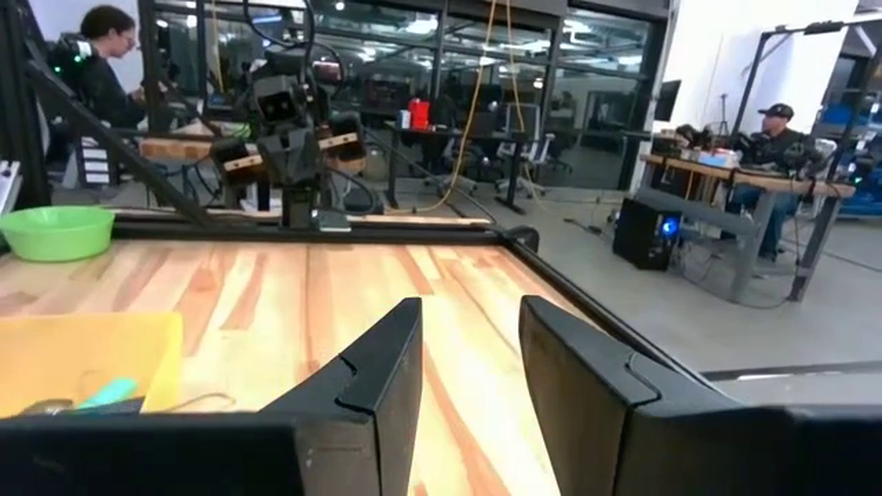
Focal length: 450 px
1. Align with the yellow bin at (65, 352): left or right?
Left
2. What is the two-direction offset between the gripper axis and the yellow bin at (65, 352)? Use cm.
Left: 28.5 cm, down: 13.2 cm
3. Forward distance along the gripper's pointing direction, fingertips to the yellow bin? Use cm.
18.1 cm
